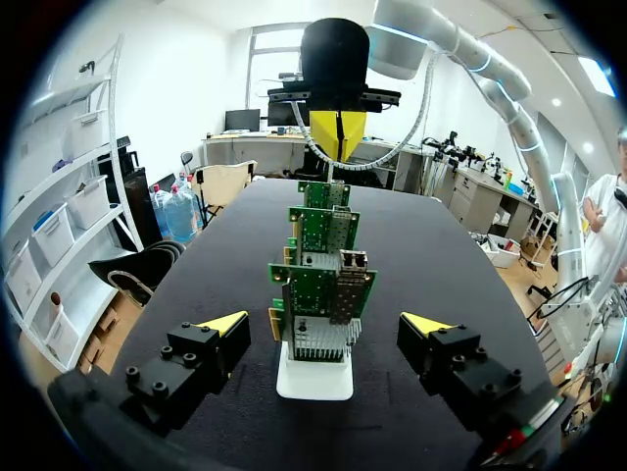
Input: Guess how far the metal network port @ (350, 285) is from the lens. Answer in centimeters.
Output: The metal network port @ (350, 285) sits about 11.4 cm away.
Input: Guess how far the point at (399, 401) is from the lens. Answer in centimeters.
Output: The point at (399, 401) sits about 16.3 cm away.
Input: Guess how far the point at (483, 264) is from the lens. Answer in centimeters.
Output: The point at (483, 264) sits about 37.9 cm away.
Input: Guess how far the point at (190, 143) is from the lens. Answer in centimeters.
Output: The point at (190, 143) sits about 202.5 cm away.
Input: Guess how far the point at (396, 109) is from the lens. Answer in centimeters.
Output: The point at (396, 109) sits about 238.1 cm away.
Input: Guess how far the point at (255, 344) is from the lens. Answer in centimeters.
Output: The point at (255, 344) sits about 21.3 cm away.
